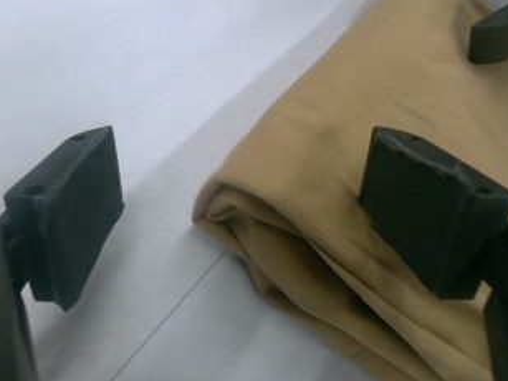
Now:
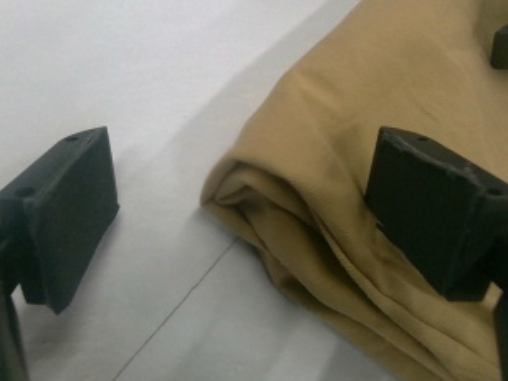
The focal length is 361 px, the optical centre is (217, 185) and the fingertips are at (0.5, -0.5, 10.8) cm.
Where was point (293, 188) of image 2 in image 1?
[274, 205]
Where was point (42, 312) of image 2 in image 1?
[48, 314]
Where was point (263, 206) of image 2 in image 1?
[248, 223]
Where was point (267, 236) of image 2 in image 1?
[251, 249]
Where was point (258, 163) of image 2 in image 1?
[242, 185]
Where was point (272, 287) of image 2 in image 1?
[256, 295]
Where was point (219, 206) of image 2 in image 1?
[209, 222]
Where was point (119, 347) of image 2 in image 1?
[119, 349]
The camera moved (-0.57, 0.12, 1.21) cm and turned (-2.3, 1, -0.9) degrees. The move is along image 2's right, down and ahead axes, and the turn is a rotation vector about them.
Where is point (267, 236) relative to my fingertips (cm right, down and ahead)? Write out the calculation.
Same point in image 1: (251, 249)
Lens distortion: small
With the camera's turn undone = (251, 249) rotated by (2.3, -1, 0.9) degrees = (244, 235)
Disparity in x = 244 - 267 = -23 px
Pixels from centre = 244 - 217 = 27 px
Depth = (focal length * move right - pixels from centre * move ahead) / disparity = (361 * (-0.57) - 27 * 1.21) / (-23) = (-205.77 - 32.67) / (-23) = -238.44 / (-23) = 10.4 cm
Right of the camera = (x - centre x) * depth / focal length = (267 - 217) * 10.4 / 361 = 1.4 cm
Down from the camera = (y - centre y) * depth / focal length = (236 - 185) * 10.4 / 361 = 1.5 cm
From the fingertips = (right, down, depth) - fingertips = (1.4, 1.5, 10.4) - (0.5, -0.5, 10.8) = (0.9, 2.0, -0.4) cm
Would closing now pinch that exact spot? maybe
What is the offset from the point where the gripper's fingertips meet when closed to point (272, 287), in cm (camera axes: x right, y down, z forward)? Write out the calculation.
Same point in image 1: (256, 295)
Lens distortion: small
With the camera's turn undone = (256, 295) rotated by (2.3, -1, 0.9) degrees = (248, 280)
Disparity in x = 248 - 272 = -24 px
Pixels from centre = 248 - 217 = 31 px
Depth = (focal length * move right - pixels from centre * move ahead) / disparity = (361 * (-0.57) - 31 * 1.21) / (-24) = (-205.77 - 37.51) / (-24) = -243.28 / (-24) = 10.1 cm
Right of the camera = (x - centre x) * depth / focal length = (272 - 217) * 10.1 / 361 = 1.5 cm
Down from the camera = (y - centre y) * depth / focal length = (287 - 185) * 10.1 / 361 = 2.9 cm
From the fingertips = (right, down, depth) - fingertips = (1.5, 2.9, 10.1) - (0.5, -0.5, 10.8) = (1.0, 3.4, -0.7) cm
Would closing now pinch that exact spot? no
